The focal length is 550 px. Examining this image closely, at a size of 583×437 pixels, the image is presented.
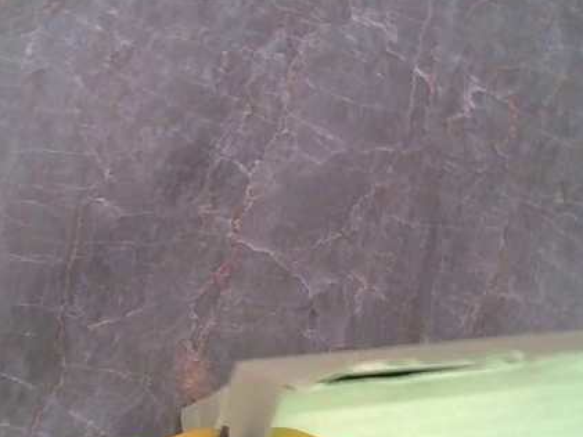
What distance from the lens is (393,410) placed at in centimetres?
11.1

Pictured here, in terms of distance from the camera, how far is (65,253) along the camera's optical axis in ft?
0.699

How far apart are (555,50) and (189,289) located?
25.6 cm

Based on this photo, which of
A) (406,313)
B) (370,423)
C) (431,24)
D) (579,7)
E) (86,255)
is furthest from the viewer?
(579,7)

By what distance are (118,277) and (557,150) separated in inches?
9.27

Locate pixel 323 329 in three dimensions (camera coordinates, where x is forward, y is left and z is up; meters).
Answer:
(0.230, -0.013, -0.047)

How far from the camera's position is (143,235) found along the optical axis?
0.737ft

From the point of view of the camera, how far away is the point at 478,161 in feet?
0.943

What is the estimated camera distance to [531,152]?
299 millimetres

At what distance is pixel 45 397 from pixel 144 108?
133 mm

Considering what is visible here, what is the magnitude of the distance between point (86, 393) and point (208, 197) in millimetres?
96

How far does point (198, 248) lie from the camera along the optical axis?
229 millimetres

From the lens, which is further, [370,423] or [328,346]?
[328,346]

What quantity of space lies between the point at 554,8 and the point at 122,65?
0.847 ft

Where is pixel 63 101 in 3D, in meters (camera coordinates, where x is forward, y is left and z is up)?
(0.239, 0.103, 0.053)

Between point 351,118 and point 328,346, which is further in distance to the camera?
point 351,118

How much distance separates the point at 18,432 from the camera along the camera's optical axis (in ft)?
0.601

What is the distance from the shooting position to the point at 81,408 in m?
0.192

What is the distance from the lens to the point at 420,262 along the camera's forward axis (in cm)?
25.5

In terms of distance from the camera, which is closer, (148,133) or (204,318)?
(204,318)

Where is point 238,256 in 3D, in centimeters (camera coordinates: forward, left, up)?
(23.3, 2.3, -1.6)

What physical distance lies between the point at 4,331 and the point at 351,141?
6.94 inches

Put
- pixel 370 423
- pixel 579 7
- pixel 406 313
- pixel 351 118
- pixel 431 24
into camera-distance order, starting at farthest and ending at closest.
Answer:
1. pixel 579 7
2. pixel 431 24
3. pixel 351 118
4. pixel 406 313
5. pixel 370 423
